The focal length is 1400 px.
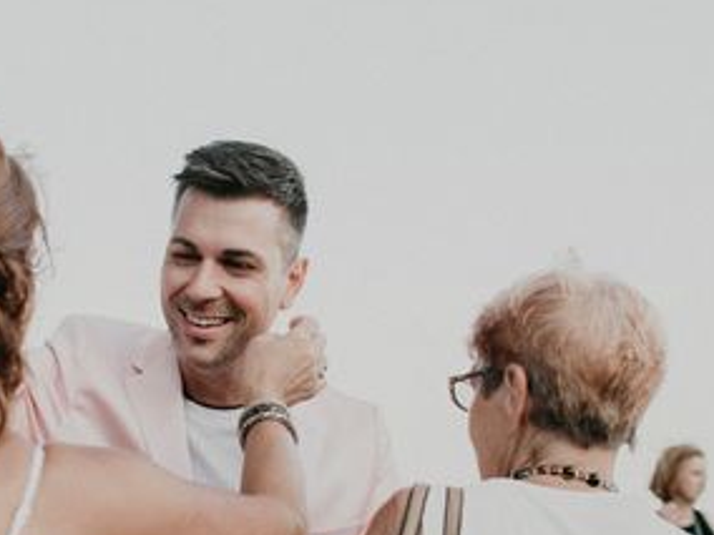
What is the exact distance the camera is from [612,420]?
2.23m

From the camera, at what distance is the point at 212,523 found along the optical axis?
171cm

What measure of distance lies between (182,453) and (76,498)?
1.02 metres

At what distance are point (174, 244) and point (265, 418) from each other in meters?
0.84

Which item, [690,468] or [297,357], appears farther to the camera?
[690,468]

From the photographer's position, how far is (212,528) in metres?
1.71

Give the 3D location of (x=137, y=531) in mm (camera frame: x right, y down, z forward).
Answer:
(-259, 310, 1626)

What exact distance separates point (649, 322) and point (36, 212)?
3.50ft

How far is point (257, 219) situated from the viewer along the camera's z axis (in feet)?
9.49

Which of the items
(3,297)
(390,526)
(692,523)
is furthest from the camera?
(692,523)

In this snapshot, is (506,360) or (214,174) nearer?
(506,360)

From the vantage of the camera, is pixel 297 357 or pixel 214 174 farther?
pixel 214 174

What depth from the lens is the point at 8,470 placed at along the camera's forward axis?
5.17ft

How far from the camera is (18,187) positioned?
1.69m

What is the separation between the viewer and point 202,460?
272cm

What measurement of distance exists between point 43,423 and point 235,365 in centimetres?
39

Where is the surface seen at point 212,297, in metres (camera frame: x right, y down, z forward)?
(-0.29, 0.06, 2.81)

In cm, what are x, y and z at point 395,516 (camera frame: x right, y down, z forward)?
(6, 36, 200)

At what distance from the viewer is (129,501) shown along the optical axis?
5.33 ft

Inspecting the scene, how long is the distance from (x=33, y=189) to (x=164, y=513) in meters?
0.43

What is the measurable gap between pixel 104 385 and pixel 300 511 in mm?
884

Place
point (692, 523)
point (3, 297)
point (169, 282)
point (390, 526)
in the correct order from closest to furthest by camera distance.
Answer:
point (3, 297), point (390, 526), point (169, 282), point (692, 523)

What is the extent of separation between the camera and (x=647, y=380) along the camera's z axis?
2.27m
